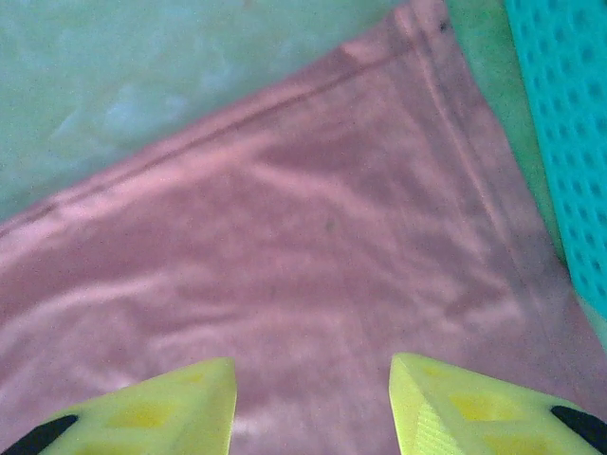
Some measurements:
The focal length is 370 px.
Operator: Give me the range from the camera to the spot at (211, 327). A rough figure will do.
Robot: 0.18 m
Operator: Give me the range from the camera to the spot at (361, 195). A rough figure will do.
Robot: 0.17 m
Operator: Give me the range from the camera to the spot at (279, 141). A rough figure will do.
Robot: 0.17 m
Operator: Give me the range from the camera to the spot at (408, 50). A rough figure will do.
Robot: 0.17 m
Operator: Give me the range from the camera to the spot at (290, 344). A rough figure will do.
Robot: 0.18 m
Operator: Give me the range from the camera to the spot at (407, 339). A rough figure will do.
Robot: 0.18 m
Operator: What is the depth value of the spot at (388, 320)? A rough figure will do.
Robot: 0.18 m
